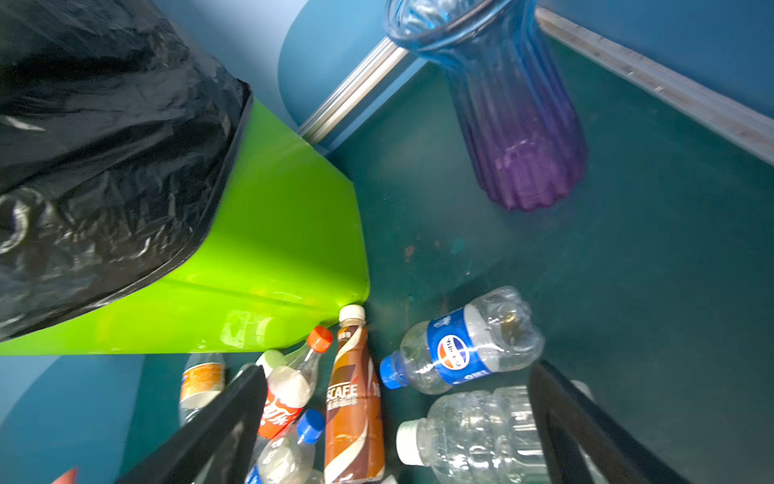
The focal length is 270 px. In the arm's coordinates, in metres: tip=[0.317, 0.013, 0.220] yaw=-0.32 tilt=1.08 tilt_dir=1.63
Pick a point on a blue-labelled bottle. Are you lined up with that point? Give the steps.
Blue-labelled bottle: at (485, 338)
Where the gripper would land if it went straight down: (518, 377)
Error right in the image ≈ -0.008 m
Error up in the image ≈ 0.026 m
Image right, in the arm's axes = (cos(yaw), sin(yaw)) = (cos(-0.32), sin(-0.32)) = (0.949, -0.315)
Image up, in the arm's axes = (-sin(yaw), cos(yaw)) = (0.315, 0.949)
Move = error right × image right + error up × image up = -0.008 × (0.949, -0.315) + 0.026 × (0.315, 0.949) = (0.001, 0.027) m
Target = tip + move = (0.317, 0.013) + (0.001, 0.027) = (0.318, 0.040) m
Distance to move = √(0.001² + 0.027²) = 0.027 m
Lined up (within 0.02 m)? 0.027 ≥ 0.02, so no
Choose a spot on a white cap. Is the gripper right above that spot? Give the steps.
White cap: at (406, 446)
Where the gripper would land if it went straight down: (518, 377)
Error right in the image ≈ -0.093 m
Error up in the image ≈ -0.049 m
Image right, in the arm's axes = (cos(yaw), sin(yaw)) = (cos(-0.32), sin(-0.32)) = (0.949, -0.315)
Image up, in the arm's axes = (-sin(yaw), cos(yaw)) = (0.315, 0.949)
Move = error right × image right + error up × image up = -0.093 × (0.949, -0.315) + (-0.049) × (0.315, 0.949) = (-0.104, -0.017) m
Target = tip + move = (0.317, 0.013) + (-0.104, -0.017) = (0.213, -0.004) m
Distance to move = √((-0.104)² + (-0.017)²) = 0.105 m
Lined up (within 0.02 m)? 0.105 ≥ 0.02, so no
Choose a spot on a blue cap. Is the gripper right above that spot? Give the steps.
Blue cap: at (310, 427)
Where the gripper would land if it went straight down: (518, 377)
Error right in the image ≈ -0.233 m
Error up in the image ≈ -0.046 m
Image right, in the arm's axes = (cos(yaw), sin(yaw)) = (cos(-0.32), sin(-0.32)) = (0.949, -0.315)
Image up, in the arm's axes = (-sin(yaw), cos(yaw)) = (0.315, 0.949)
Move = error right × image right + error up × image up = -0.233 × (0.949, -0.315) + (-0.046) × (0.315, 0.949) = (-0.236, 0.030) m
Target = tip + move = (0.317, 0.013) + (-0.236, 0.030) = (0.081, 0.043) m
Distance to move = √((-0.236)² + 0.030²) = 0.238 m
Lined up (within 0.02 m)? 0.238 ≥ 0.02, so no
